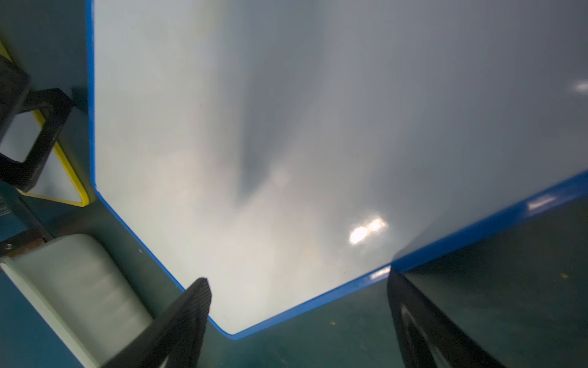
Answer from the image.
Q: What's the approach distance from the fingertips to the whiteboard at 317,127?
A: The whiteboard at 317,127 is 0.029 m ahead.
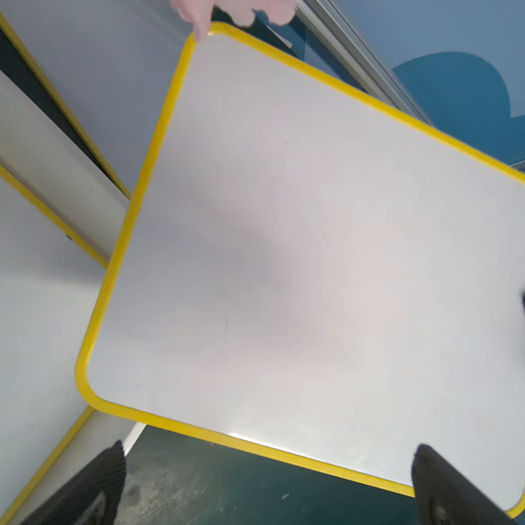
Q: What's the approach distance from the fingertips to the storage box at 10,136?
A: The storage box at 10,136 is 0.151 m ahead.
